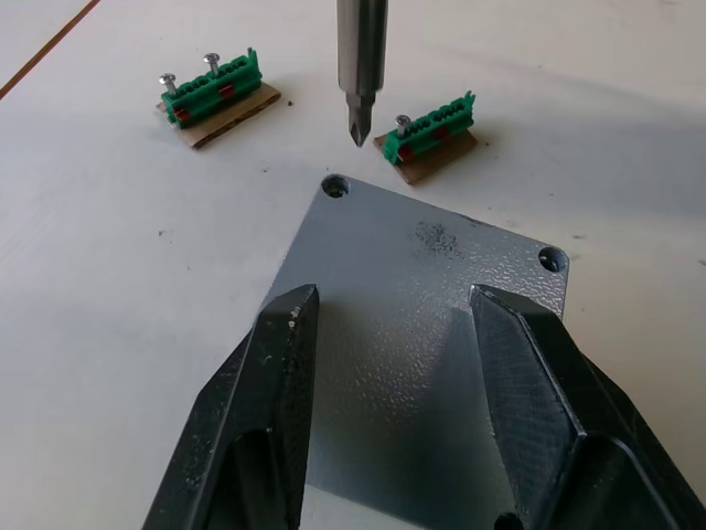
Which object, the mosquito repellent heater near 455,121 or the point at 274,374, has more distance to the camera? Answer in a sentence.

I don't see any mosquito repellent heater in this image.

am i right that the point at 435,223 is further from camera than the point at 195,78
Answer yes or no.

No.

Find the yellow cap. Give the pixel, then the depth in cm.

I don't see a yellow cap.

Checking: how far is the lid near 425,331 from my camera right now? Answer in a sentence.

Measured from the camera, the lid near 425,331 is 9.3 centimeters away.

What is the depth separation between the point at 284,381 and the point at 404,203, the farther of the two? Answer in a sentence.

The distance from the camera to the point at 404,203 exceeds that to the point at 284,381 by 5.6 centimeters.

